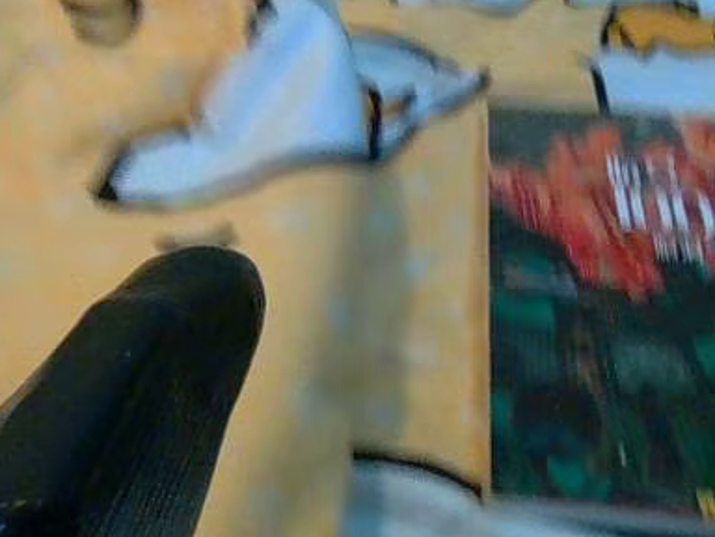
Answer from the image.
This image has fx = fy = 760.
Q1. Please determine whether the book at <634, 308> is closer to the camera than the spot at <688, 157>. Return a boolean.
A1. true

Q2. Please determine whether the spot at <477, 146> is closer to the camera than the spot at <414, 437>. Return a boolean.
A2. false

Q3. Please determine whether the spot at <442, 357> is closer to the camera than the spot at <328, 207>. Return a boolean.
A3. false

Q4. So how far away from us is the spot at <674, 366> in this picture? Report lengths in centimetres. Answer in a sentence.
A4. Looking through the camera, the spot at <674, 366> is about 26.4 centimetres away.

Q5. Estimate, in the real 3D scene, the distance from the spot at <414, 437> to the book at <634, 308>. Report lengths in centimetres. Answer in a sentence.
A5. The direct distance between the spot at <414, 437> and the book at <634, 308> works out to 10.2 centimetres.

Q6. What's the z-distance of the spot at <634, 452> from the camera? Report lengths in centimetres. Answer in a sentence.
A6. Looking through the camera, the spot at <634, 452> is about 24.2 centimetres away.

